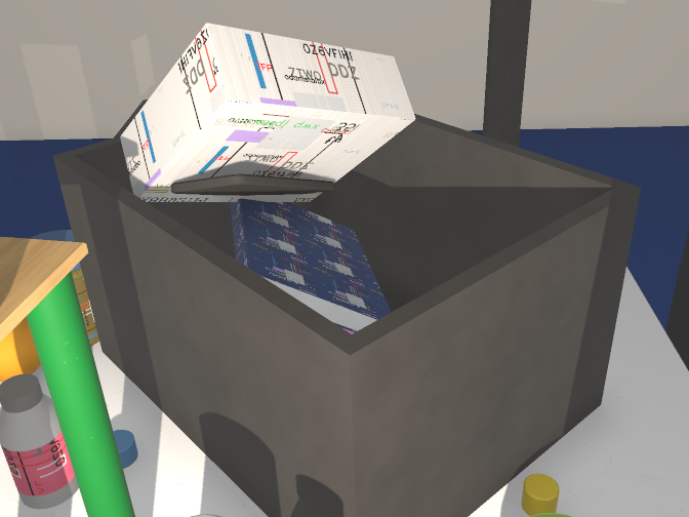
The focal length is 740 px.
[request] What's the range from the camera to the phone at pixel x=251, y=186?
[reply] 61.0 cm
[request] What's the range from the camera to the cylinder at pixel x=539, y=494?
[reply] 56.4 cm
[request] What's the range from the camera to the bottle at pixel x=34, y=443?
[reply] 56.8 cm
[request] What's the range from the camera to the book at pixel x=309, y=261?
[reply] 64.6 cm
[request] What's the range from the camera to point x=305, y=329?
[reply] 43.0 cm
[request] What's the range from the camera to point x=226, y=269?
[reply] 48.6 cm
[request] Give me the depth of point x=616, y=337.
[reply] 76.6 cm
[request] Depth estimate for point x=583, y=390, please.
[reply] 64.1 cm
